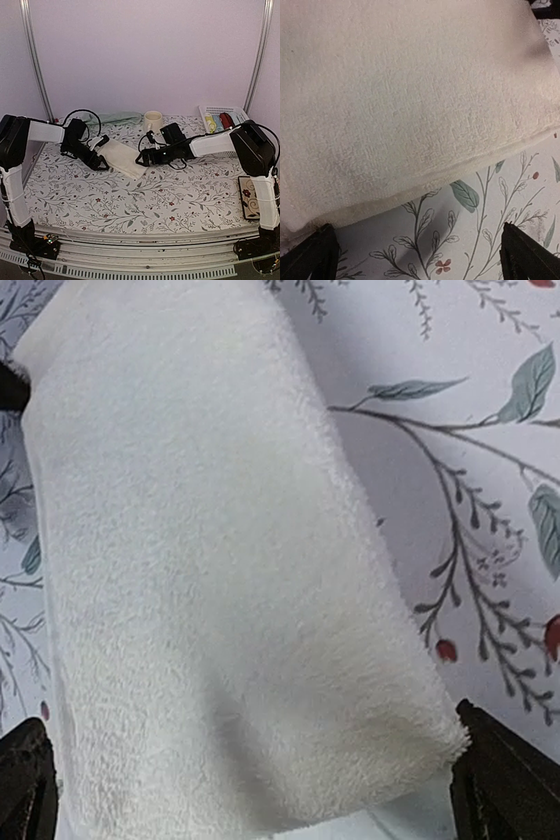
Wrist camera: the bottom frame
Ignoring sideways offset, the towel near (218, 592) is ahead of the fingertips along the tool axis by 45 millimetres.
